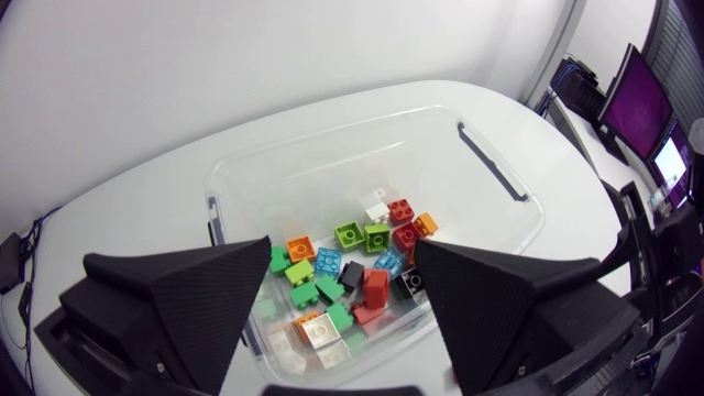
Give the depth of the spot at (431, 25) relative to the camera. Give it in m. It's 0.537 metres away.
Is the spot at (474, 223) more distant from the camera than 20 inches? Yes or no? No
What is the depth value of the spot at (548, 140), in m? That's 0.601 metres.
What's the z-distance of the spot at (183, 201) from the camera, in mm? It's about 354 millimetres away.
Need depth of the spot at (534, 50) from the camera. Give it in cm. That's 91.8 centimetres.
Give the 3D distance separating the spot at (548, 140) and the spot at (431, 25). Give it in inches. Close to 20.5 inches.
